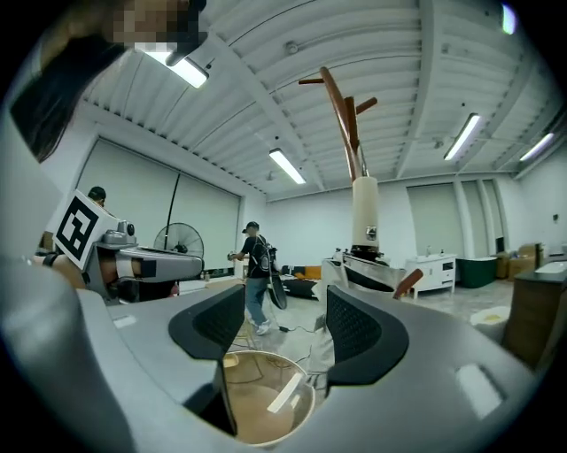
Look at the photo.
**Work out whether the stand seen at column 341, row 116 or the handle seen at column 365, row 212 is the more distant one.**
The stand, by depth.

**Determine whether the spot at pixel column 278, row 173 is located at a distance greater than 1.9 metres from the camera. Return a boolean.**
true

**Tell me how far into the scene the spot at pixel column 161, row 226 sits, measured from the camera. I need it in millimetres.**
Estimated at 1895 millimetres.

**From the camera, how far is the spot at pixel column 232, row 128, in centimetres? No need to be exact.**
Approximately 176 centimetres.

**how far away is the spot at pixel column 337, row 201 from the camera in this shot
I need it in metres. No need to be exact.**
It's 3.32 metres away.

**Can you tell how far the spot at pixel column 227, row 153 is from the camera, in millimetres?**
2333 millimetres from the camera.

